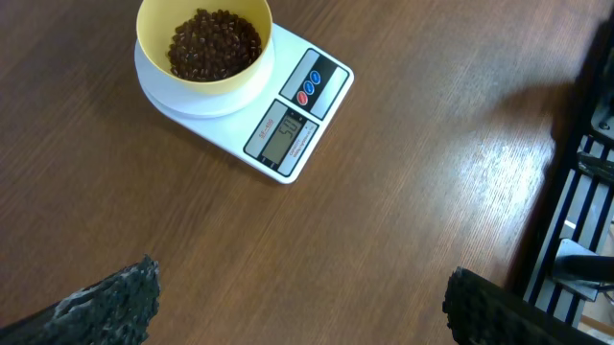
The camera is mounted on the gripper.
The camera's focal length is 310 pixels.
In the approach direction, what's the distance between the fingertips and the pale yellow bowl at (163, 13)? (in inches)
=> Roughly 10.4 in.
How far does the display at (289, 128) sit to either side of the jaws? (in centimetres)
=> Maybe 1.9 cm left.
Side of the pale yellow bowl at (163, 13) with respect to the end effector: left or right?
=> Should be left.
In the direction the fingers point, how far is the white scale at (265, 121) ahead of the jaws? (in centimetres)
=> Around 24.7 cm to go.
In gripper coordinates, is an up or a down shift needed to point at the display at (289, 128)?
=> To aim directly at the display at (289, 128), the end effector must shift, in its own frame, down.
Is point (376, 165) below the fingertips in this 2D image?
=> No.
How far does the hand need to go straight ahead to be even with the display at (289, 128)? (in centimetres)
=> About 24.7 cm, forward only.
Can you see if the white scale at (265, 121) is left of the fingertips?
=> Yes.
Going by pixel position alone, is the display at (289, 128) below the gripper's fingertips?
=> No.
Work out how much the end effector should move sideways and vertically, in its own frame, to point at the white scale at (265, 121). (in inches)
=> The gripper should go 1.7 in left and 0.9 in down.
